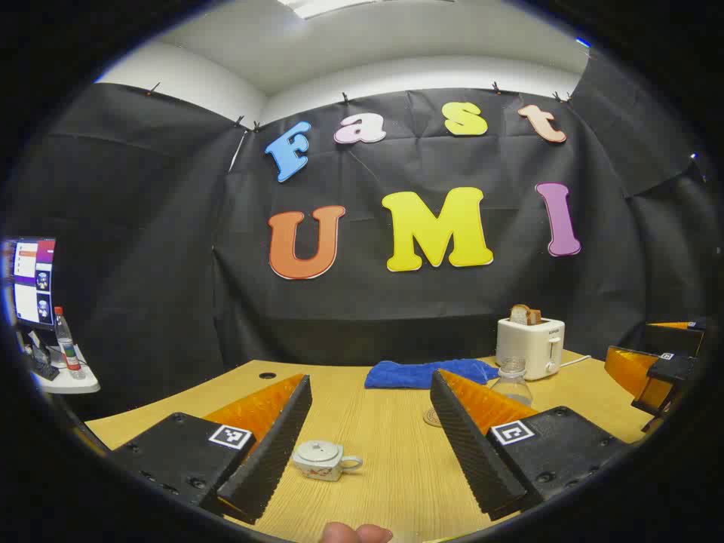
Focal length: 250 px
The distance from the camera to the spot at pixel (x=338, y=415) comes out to 0.401m.
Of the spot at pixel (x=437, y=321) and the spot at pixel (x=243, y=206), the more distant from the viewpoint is the spot at pixel (x=243, y=206).
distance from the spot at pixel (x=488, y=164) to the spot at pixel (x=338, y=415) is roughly 0.980m
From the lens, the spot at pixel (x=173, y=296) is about 0.721m away.
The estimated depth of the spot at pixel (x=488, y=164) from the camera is 0.713m.
